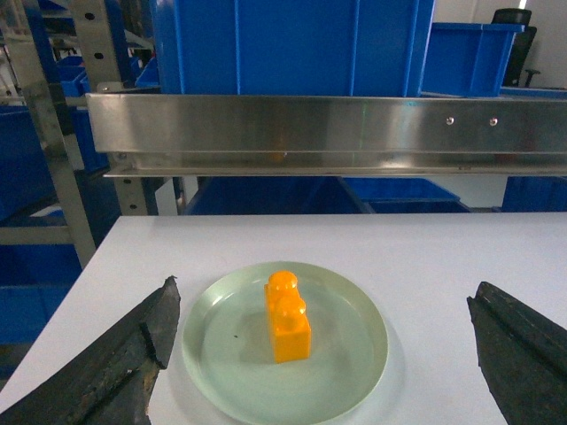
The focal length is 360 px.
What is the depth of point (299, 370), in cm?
29.7
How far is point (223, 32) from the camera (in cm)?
39.6
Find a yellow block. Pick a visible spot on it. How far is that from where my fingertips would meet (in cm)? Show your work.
Where the fingertips would meet: pixel (322, 300), depth: about 10.0 cm
Yellow block: pixel (288, 315), depth: about 28.3 cm
Ahead = object depth - fingertip depth = 28.3 - 10.0 = 18.3 cm
Right of the fingertips: about -1.1 cm
Down from the fingertips: about 5.3 cm
Straight-line distance = sqrt(ahead^2 + right^2 + down^2) = sqrt(18.3^2 + (-1.1)^2 + 5.3^2) = 19.1 cm
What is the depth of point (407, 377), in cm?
30.1
